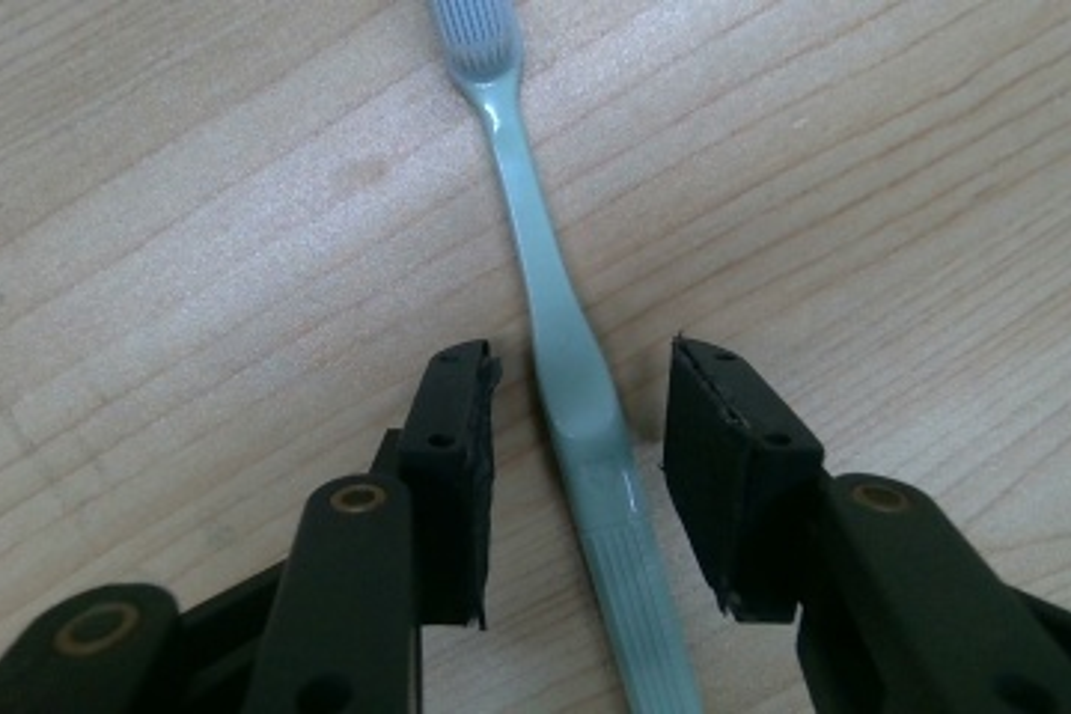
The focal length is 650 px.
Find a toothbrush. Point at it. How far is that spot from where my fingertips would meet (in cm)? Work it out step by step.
Where the fingertips would meet: pixel (570, 399), depth ≈ 11.4 cm
Toothbrush: pixel (638, 608), depth ≈ 11.4 cm
Forward = object depth − fingertip depth = 11.4 − 11.4 = 0.0 cm
Right of the fingertips ≈ 1.2 cm
Down from the fingertips ≈ 3.7 cm
Total distance = √(forward² + right² + down²) = √(0.0² + 1.2² + 3.7²) = 3.9 cm
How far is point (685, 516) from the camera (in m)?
0.088
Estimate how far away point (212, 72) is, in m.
0.104
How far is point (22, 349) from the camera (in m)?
0.109
